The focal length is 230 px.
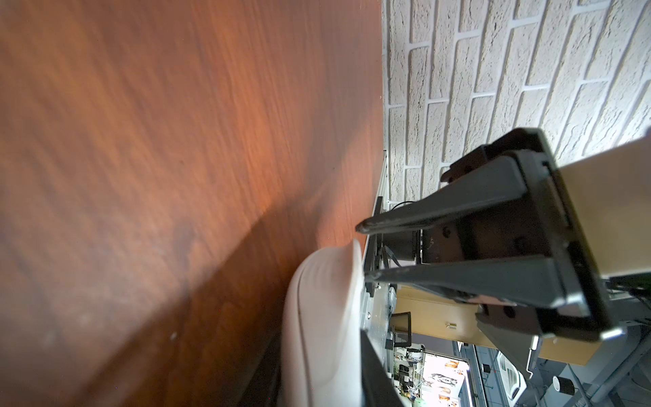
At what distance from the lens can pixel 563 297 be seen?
108 millimetres

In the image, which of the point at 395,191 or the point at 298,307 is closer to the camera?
the point at 298,307

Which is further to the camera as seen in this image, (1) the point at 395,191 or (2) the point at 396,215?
(1) the point at 395,191

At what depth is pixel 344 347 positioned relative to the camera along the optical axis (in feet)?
0.21

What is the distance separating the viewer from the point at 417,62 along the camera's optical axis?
514 millimetres

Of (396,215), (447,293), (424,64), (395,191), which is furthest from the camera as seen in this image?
(395,191)

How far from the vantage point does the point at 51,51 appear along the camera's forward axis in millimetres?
34

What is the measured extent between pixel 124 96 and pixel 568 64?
709mm

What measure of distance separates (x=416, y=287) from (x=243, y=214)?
11.3 centimetres

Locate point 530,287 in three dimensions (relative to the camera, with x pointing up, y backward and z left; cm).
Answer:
(-3.5, -10.9, -10.1)

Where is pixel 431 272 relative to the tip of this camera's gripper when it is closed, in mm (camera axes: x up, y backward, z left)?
(20, -22, -57)

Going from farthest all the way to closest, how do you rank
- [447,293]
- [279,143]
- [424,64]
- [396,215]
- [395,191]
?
[395,191], [424,64], [447,293], [396,215], [279,143]

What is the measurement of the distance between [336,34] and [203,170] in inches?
6.08

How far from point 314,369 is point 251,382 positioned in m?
0.02

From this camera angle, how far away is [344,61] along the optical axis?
0.622 ft

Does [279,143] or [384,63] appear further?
[384,63]

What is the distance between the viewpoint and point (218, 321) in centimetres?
7.2

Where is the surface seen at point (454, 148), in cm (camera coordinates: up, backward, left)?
(14.9, -60.2, -35.4)

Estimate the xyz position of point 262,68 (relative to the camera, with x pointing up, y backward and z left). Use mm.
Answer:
(47, -82, 21)

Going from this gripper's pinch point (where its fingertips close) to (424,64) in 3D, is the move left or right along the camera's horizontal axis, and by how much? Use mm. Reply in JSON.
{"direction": "right", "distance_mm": 235}

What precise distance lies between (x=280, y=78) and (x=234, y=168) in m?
0.05

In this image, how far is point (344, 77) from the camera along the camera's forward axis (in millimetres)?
190

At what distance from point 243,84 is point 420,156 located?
0.65 metres

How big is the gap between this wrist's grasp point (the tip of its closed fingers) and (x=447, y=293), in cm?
10.0

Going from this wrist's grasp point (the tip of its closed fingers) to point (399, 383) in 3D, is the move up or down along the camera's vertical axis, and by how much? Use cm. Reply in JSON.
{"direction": "down", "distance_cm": 165.6}

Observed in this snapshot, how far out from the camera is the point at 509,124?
0.54m

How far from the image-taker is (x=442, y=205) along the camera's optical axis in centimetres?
12.4
